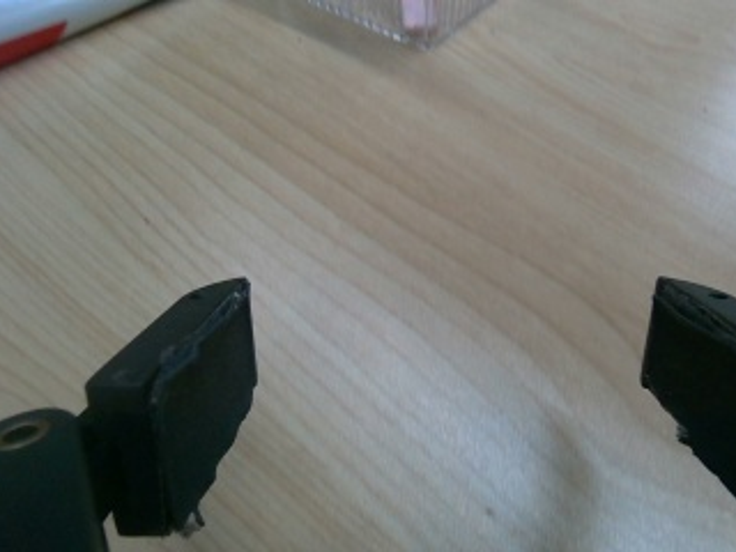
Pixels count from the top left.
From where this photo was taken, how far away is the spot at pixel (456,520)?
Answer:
Its depth is about 11.8 cm.
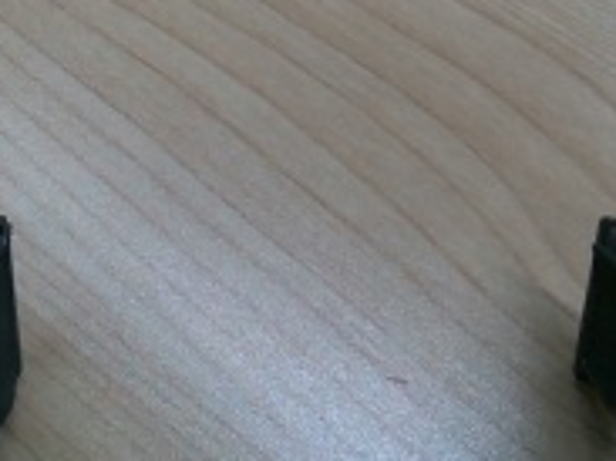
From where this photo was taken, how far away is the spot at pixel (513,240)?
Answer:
Its depth is about 11.6 cm.
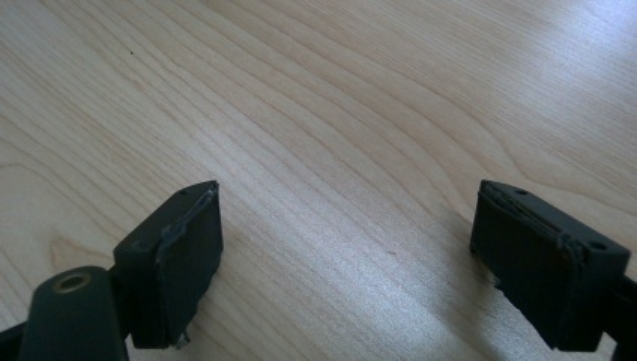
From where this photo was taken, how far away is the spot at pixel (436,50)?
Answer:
Its depth is about 14.6 cm.
